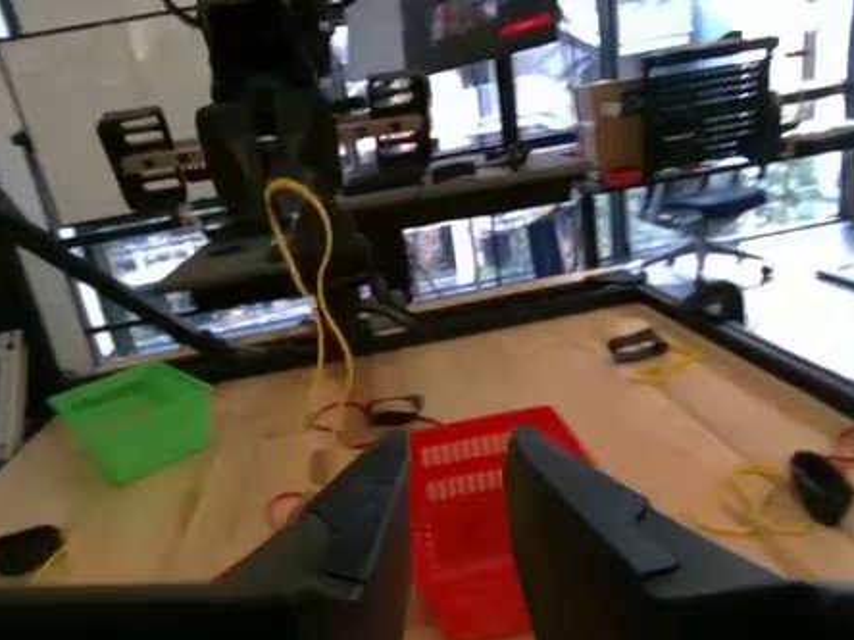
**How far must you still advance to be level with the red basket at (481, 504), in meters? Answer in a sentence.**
Only counting the approach direction, the red basket at (481, 504) is forward of the fingertip plane by 0.268 meters.

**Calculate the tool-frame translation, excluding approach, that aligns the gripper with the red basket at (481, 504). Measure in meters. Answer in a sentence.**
Aiming the tool tip at the red basket at (481, 504) without moving forward requires 0.040 meters right and 0.194 meters down.

